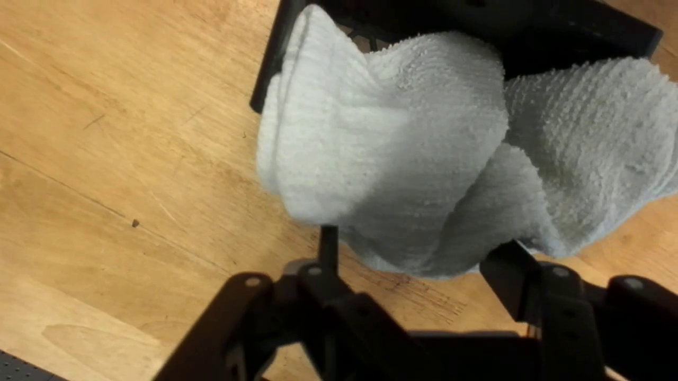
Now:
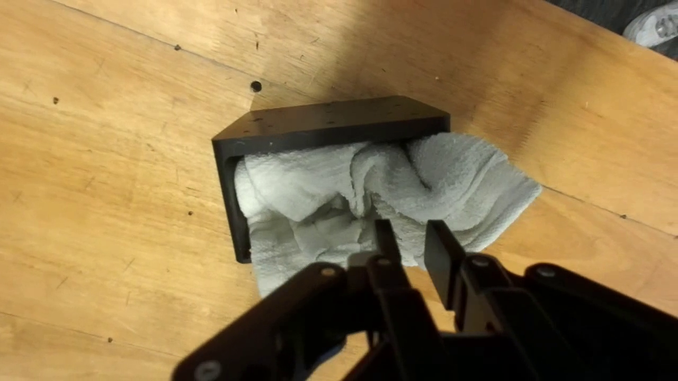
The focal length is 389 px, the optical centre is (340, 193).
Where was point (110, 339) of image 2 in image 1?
[135, 223]
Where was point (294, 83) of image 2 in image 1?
out of view
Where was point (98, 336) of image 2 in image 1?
[119, 214]
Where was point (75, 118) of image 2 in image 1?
out of view
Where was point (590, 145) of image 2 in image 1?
out of view
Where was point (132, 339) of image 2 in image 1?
[165, 229]
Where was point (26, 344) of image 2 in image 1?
[16, 205]
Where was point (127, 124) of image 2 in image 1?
out of view
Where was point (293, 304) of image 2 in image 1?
on the gripper
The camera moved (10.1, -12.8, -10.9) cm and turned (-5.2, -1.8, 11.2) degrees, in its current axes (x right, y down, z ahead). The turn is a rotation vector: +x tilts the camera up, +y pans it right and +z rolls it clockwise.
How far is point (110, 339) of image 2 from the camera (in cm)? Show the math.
Same point in image 1: (135, 223)
Lens distortion: small
With the camera's turn undone = (135, 223) rotated by (5.2, 1.8, -11.2) degrees = (158, 225)
Shift in y = 225 − 339 = -114 px
Pixels from centre = 225 − 193 = 32 px
Depth = (focal length × move down − pixels from centre × move ahead) / shift = (389 × (-12.8) − 32 × (-10.9)) / (-114) = (-4979.2 − (-348.8)) / (-114) = -4630.4 / (-114) = 40.6 cm
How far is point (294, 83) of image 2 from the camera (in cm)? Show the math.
Same point in image 1: out of view, so can't triangulate
Depth by eye ≈ 33.3 cm
